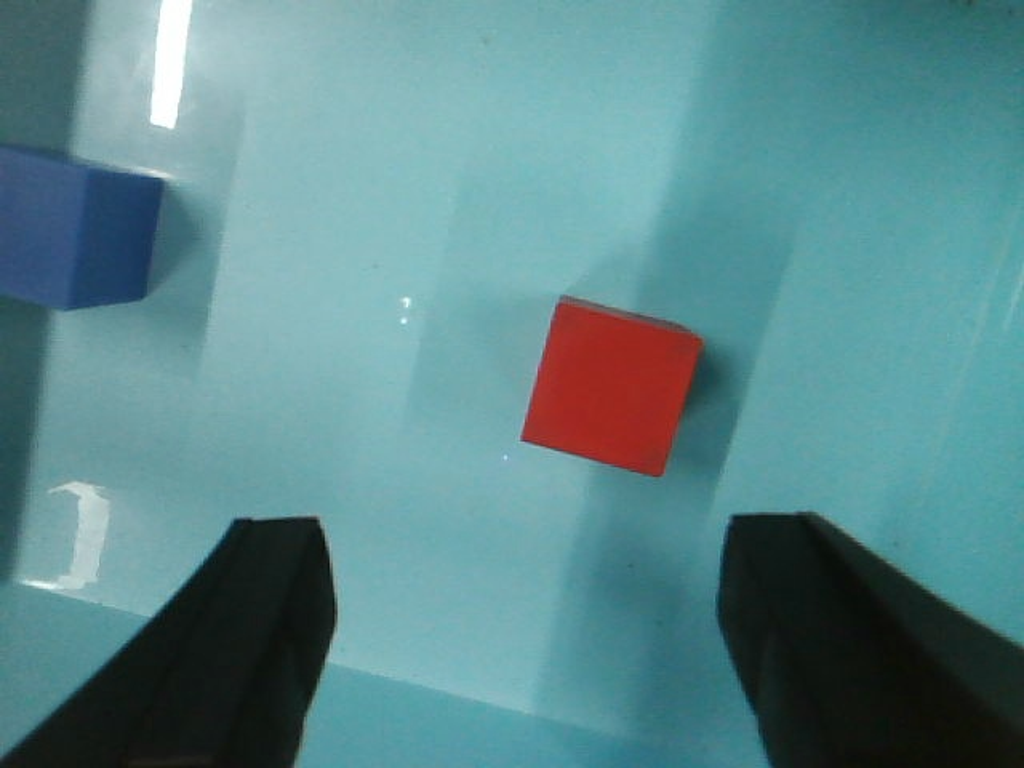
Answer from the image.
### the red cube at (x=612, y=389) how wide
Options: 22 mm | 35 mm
35 mm

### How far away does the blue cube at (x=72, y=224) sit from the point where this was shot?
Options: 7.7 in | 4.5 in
7.7 in

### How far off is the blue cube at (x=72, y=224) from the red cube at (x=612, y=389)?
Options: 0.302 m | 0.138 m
0.138 m

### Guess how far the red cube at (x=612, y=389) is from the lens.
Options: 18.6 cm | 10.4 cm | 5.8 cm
18.6 cm

